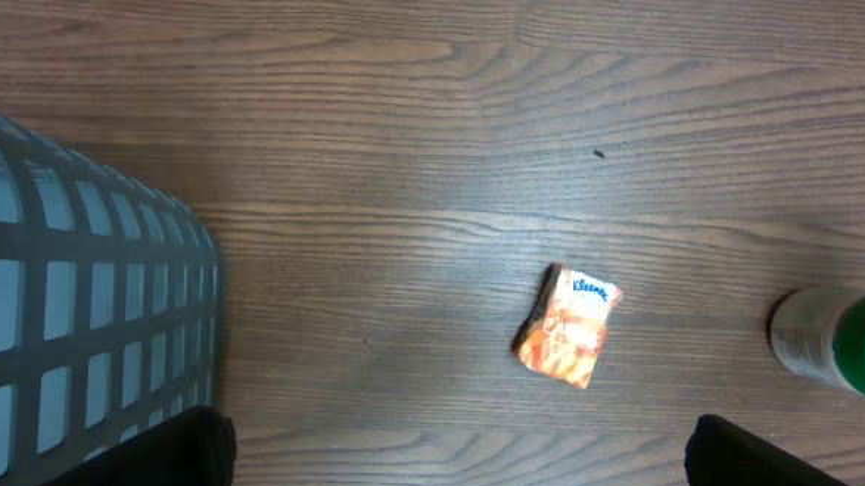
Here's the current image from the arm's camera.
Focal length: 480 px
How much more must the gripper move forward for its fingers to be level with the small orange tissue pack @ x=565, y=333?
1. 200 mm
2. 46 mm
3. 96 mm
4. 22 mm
1.
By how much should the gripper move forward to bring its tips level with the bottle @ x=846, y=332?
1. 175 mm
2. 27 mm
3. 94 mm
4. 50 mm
1.
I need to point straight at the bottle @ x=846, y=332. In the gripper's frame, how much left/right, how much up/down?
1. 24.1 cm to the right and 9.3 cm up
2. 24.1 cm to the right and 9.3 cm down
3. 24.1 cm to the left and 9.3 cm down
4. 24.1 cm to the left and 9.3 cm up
2.
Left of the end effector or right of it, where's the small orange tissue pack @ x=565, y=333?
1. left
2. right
2.
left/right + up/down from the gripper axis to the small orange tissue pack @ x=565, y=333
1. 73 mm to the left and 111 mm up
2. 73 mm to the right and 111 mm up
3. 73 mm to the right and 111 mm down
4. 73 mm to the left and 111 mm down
3.
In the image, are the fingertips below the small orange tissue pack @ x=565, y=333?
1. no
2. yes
2.
